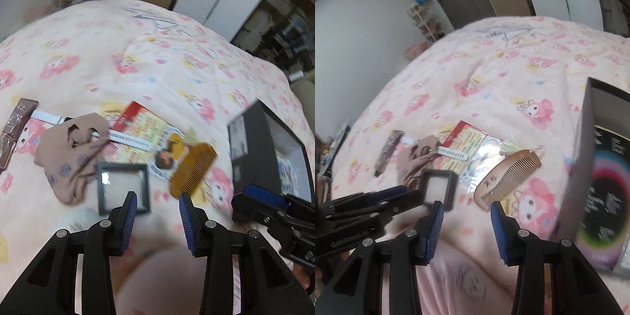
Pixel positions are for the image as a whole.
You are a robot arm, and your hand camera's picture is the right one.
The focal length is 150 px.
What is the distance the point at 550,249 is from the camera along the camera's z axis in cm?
6.0

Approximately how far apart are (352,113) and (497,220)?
6.275ft

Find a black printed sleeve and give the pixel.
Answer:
(607, 193)

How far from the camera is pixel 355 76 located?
3.674 feet

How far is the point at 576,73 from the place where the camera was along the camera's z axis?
266 millimetres

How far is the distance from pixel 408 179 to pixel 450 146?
0.105 meters

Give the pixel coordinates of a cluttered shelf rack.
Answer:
(427, 21)

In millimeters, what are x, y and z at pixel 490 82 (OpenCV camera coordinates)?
(50, -200, 358)

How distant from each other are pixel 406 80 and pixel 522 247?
720mm

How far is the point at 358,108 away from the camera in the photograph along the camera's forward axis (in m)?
1.298

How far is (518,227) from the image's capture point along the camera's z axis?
0.264ft

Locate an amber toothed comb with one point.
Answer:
(507,179)

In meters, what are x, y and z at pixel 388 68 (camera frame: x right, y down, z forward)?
(-1.054, -1.160, 1.409)

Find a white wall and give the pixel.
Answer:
[335, 61]

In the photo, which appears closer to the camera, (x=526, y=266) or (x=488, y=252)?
(x=526, y=266)

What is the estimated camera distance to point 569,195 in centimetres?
16.5

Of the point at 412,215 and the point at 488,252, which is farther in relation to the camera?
the point at 412,215

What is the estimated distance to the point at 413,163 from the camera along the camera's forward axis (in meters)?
0.278

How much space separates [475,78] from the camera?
0.397m

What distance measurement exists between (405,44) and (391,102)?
1764 millimetres
